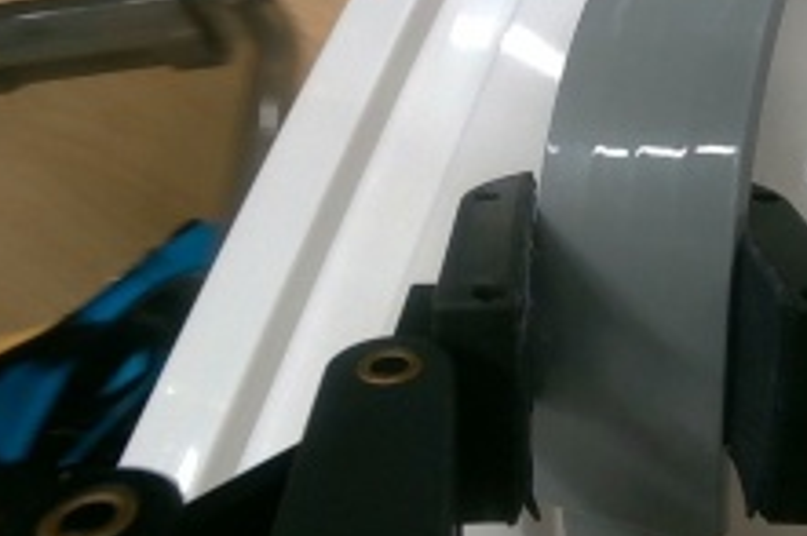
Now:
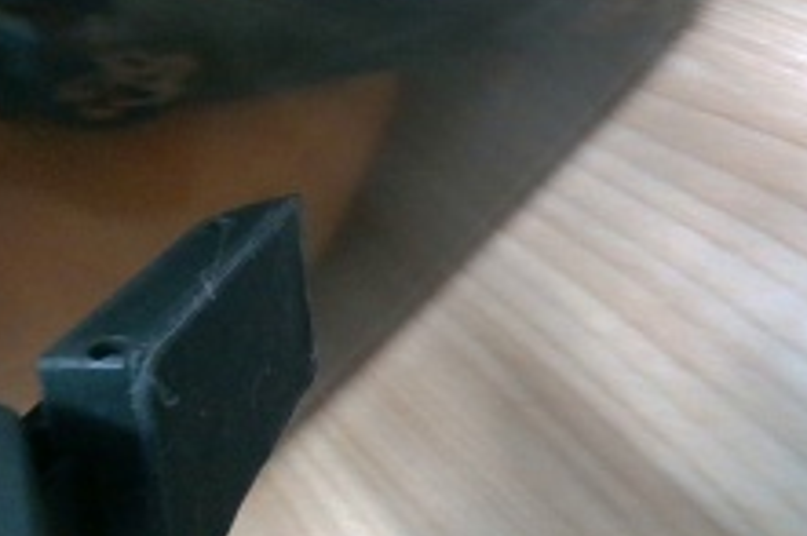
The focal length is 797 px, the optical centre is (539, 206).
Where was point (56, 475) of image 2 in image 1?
on the gripper
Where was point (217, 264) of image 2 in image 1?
on the gripper
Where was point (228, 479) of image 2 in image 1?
on the gripper
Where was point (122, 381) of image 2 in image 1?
on the gripper
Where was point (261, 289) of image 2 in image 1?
on the gripper
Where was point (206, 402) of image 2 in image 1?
on the gripper
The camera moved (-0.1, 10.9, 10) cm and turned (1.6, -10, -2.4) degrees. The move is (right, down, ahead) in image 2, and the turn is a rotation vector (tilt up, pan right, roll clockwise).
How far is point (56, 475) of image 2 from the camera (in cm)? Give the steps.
In image 1: it moves with the camera, so can't triangulate
Depth ≈ 6.3 cm
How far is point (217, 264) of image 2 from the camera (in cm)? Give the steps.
In image 1: it moves with the camera, so can't triangulate
Depth ≈ 7.8 cm
